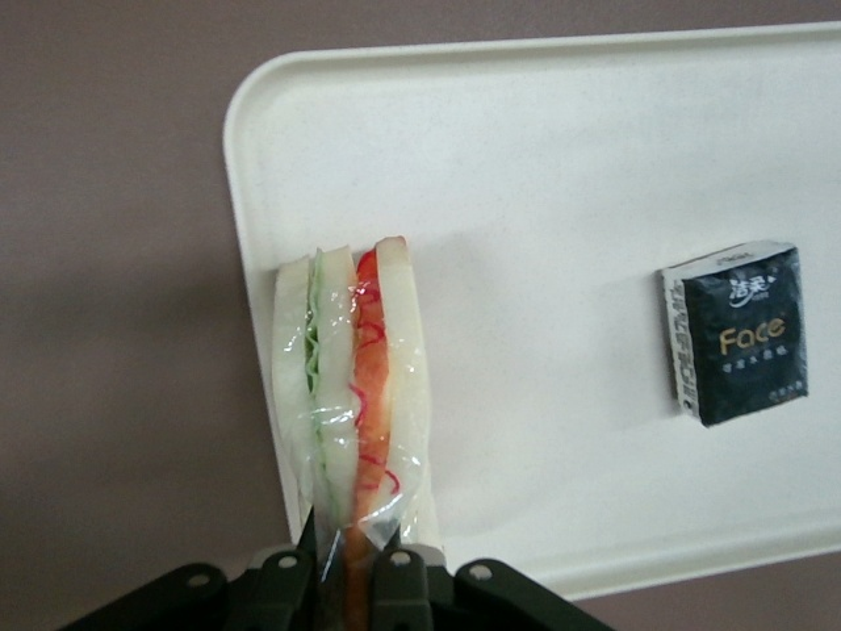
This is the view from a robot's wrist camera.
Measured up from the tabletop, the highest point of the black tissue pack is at 27 millimetres.
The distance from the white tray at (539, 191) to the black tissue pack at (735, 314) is 103 millimetres.
